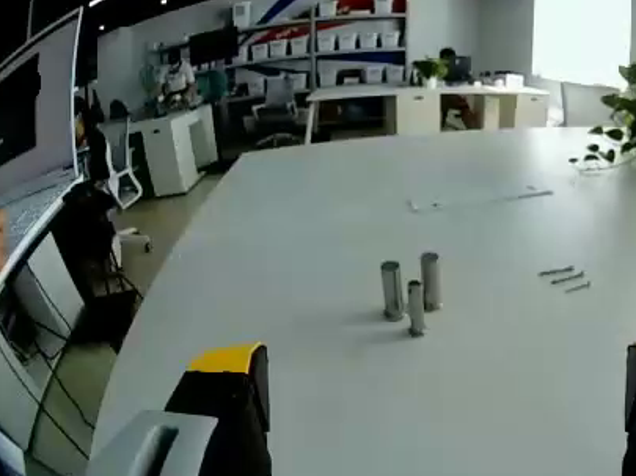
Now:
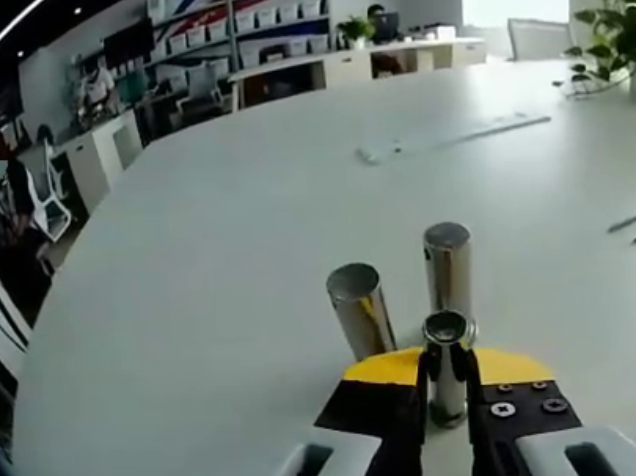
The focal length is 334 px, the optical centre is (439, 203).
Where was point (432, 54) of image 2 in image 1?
[499, 100]
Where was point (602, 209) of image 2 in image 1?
[544, 261]
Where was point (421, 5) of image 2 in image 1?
[495, 48]
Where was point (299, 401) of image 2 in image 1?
[353, 318]
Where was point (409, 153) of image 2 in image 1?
[444, 207]
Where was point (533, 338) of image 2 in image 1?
[466, 313]
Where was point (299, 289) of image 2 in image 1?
[362, 274]
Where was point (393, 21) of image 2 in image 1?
[465, 64]
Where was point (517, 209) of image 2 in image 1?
[491, 254]
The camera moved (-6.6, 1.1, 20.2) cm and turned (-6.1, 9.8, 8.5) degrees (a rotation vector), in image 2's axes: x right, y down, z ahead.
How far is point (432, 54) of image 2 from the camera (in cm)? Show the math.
Same point in image 1: (499, 100)
Lens distortion: too large to triangulate
Depth ≈ 327.5 cm
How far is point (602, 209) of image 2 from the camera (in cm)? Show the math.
Same point in image 1: (544, 261)
Lens distortion: too large to triangulate
Depth ≈ 26.3 cm
